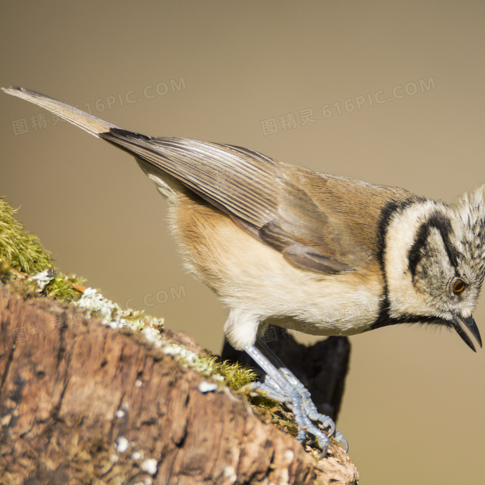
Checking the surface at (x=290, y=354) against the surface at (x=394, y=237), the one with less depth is the surface at (x=394, y=237).
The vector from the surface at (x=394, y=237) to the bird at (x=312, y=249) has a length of 0.7 in.
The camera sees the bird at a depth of 5.2 in.
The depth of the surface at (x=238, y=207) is 5.4 in.
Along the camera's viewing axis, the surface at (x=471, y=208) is 5.4 in out.
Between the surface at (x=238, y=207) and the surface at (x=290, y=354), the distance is 2.1 in.
